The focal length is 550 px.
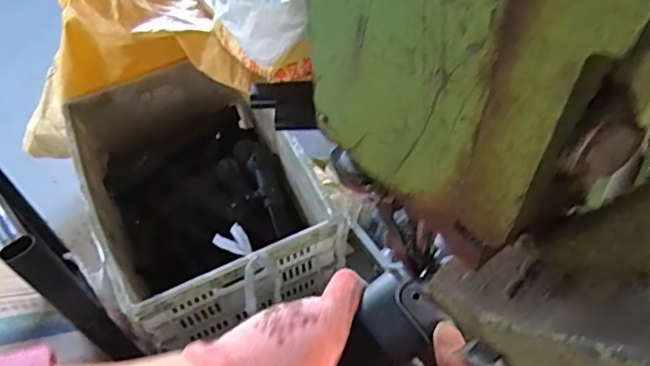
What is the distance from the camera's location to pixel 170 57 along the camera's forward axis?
4.692ft

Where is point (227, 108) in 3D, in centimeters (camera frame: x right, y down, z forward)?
(-28.4, -21.7, 159.8)

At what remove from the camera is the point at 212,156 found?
1.508 metres

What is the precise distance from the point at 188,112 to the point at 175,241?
1.249 ft

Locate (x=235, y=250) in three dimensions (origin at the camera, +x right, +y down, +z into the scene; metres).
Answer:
(-0.188, 0.142, 1.143)

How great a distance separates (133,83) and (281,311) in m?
1.249

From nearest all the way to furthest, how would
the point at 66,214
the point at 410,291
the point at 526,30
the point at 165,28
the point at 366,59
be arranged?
the point at 526,30 < the point at 366,59 < the point at 410,291 < the point at 165,28 < the point at 66,214

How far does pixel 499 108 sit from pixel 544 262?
9.3 centimetres

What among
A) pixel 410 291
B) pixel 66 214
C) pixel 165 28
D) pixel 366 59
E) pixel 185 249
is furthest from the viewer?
pixel 66 214

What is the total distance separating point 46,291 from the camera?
77.5cm

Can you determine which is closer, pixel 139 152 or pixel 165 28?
pixel 165 28

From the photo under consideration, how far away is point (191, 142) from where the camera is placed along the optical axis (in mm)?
1528

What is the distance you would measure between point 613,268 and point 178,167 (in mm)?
1405

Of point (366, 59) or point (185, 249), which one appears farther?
point (185, 249)

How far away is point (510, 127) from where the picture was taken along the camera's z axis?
14.0 centimetres

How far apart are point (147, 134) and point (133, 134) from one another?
0.038 metres

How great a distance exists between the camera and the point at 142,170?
58.49 inches

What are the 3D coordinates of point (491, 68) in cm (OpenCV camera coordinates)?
(4.1, -2.8, 13.4)

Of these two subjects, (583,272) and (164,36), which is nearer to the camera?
(583,272)

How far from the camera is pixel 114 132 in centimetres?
150.2

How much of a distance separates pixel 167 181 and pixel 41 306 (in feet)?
1.431

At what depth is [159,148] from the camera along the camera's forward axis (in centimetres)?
151.7

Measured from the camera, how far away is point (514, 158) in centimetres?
14.5
